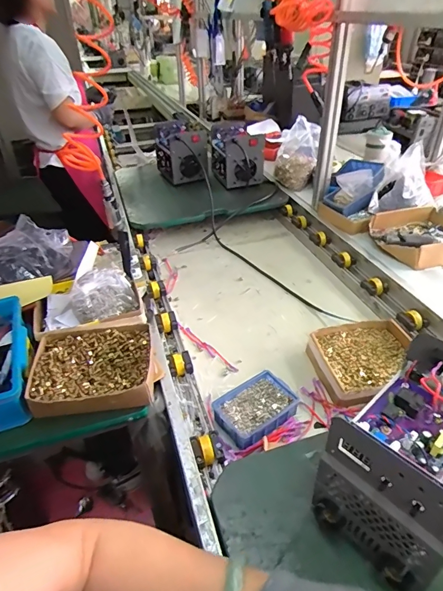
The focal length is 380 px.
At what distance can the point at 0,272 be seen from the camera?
882 millimetres

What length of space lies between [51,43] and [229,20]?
2.634 feet

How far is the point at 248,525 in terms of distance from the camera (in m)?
0.523

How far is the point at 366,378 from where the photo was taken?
0.795 metres

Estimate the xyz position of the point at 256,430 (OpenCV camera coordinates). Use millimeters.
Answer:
(63, 244, 691)

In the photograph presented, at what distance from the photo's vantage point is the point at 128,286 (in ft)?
2.944

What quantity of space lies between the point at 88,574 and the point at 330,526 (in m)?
0.297

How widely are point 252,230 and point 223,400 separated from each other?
0.808 meters

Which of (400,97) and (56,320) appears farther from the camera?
(400,97)

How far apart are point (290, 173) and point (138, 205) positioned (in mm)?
601

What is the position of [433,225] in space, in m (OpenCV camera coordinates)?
(0.646, -0.213, 1.171)

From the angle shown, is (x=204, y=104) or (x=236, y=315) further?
(x=204, y=104)

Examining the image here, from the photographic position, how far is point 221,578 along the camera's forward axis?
0.362 m

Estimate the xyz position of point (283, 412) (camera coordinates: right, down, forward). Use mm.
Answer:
(116, 218, 715)

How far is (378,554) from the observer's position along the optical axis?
0.458 metres

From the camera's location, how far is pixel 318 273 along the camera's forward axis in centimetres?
114.0

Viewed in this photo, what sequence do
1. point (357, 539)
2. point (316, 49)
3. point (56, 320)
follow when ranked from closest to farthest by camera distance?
1. point (357, 539)
2. point (56, 320)
3. point (316, 49)

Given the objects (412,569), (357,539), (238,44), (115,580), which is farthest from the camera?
(238,44)

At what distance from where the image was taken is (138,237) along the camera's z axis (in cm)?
126.1

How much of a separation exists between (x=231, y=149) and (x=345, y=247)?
1.876 ft

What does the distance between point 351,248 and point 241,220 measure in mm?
461

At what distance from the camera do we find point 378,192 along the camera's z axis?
1.195 m
